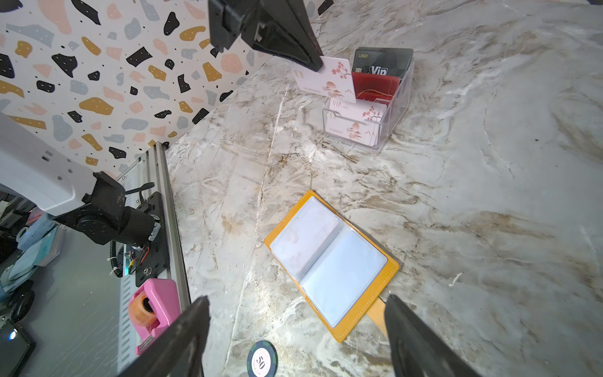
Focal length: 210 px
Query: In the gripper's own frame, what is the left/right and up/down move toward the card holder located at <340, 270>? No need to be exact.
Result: Right by 2 in, down by 4 in.
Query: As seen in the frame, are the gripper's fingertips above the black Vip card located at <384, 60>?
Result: No.
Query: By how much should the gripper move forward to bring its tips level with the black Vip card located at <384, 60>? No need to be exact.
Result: 11 in.
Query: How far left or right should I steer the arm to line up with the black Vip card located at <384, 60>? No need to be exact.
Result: Right by 5 in.
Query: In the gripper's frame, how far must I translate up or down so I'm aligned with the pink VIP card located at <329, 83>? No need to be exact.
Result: Up by 3 in.
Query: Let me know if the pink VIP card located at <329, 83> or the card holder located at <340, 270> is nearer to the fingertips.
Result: The card holder.
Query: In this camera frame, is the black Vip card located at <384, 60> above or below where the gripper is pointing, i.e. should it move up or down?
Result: Up.
